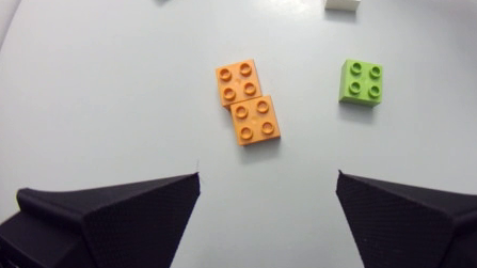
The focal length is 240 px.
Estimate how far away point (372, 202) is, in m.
0.080
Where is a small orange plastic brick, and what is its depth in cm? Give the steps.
Position in the image: (252, 112)
Opposite edges: (249, 99), (259, 141)
Size in pixels = sqrt((259 - 249)^2 + (141 - 99)^2) = 43 px
True size ≈ 3.1 cm
Depth = focal length * true size / size in pixels = 240 * 3.1 / 43 = 17.3 cm
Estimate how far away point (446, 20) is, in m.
0.198
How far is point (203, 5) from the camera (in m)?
0.218
